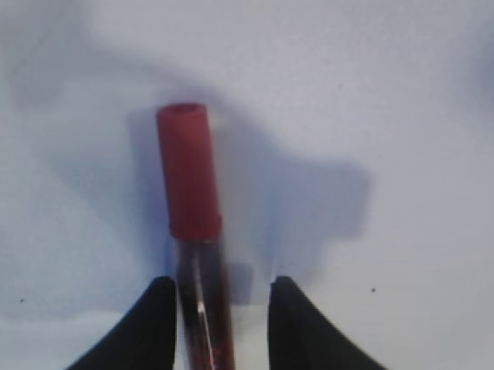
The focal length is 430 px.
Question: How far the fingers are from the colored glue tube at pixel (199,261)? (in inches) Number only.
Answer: 0.7

